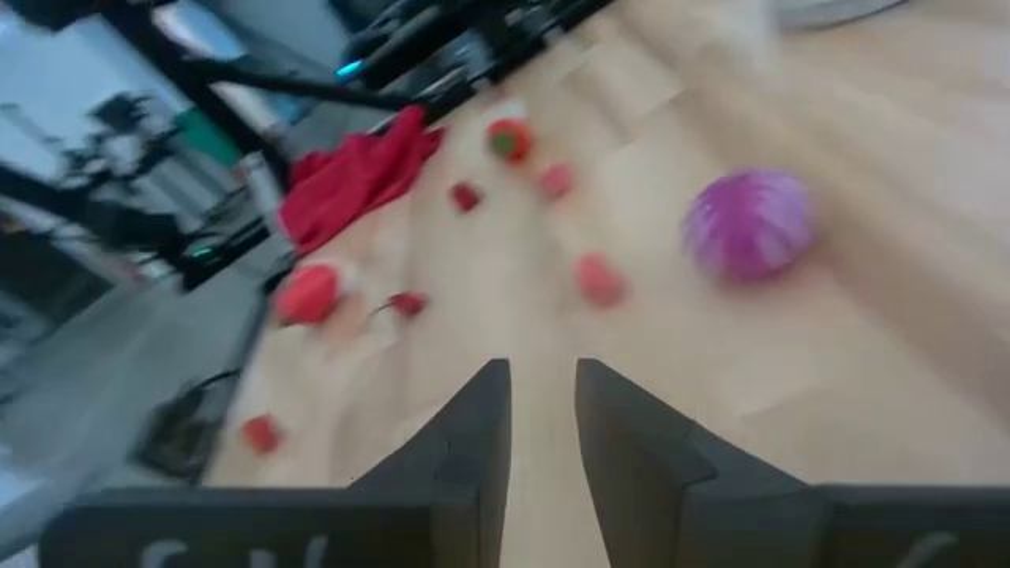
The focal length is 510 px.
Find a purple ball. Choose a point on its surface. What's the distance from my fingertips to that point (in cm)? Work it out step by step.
Where the fingertips would meet: at (550, 374), depth ~ 10.9 cm
Purple ball: at (748, 226), depth ~ 21.8 cm
Forward = object depth - fingertip depth = 21.8 - 10.9 = 10.9 cm
Right of the fingertips ~ 9.5 cm
Down from the fingertips ~ -4.4 cm
Total distance = sqrt(forward**2 + right**2 + down**2) = sqrt(10.9**2 + 9.5**2 + (-4.4)**2) = 15.1 cm
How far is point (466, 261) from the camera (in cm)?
40.2
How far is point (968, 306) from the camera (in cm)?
18.2
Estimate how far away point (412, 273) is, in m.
0.439
